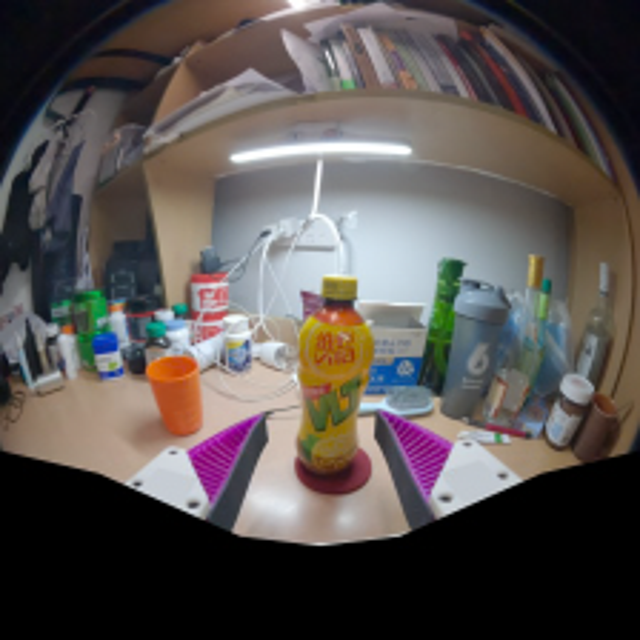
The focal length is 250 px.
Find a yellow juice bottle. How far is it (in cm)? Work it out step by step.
Location: (332, 375)
Edge pixels: (298, 375), (367, 375)
Span in pixels = 367 - 298 = 69 px
Actual span ≈ 5.3 cm
Depth = focal length · actual span / span in pixels = 250 · 5.3 / 69 = 19.2 cm
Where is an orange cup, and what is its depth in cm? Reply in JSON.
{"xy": [178, 392], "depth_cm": 25.2}
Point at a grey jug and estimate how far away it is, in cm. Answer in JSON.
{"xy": [481, 355], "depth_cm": 31.0}
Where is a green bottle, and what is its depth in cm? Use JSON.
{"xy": [444, 315], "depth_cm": 40.3}
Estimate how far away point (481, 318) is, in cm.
29.7
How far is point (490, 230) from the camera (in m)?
0.51
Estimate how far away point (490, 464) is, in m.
0.07
